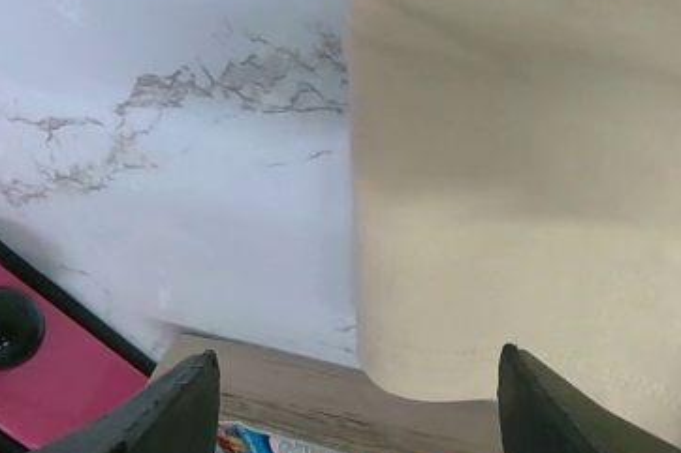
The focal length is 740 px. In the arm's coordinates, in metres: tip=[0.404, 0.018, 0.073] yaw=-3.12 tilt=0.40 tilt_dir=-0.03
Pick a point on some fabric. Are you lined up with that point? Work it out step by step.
Fabric: at (651, 49)
Where the gripper would land: (440, 202)
Gap right in the picture ≈ 0.036 m
Gap up in the picture ≈ 0.047 m
Picture right, in the arm's axes = (cos(yaw), sin(yaw)) = (cos(-3.12), sin(-3.12)) = (-1.000, -0.022)
Picture up, in the arm's axes = (-sin(yaw), cos(yaw)) = (0.022, -1.000)
Move = gap right × picture right + gap up × picture up = 0.036 × (-1.000, -0.022) + 0.047 × (0.022, -1.000) = (-0.035, -0.048) m
New position = tip + move = (0.404, 0.018) + (-0.035, -0.048) = (0.369, -0.030) m
Length of the move = √((-0.035)² + (-0.048)²) = 0.059 m
Lined up (within 0.02 m)? 0.059 ≥ 0.02, so no
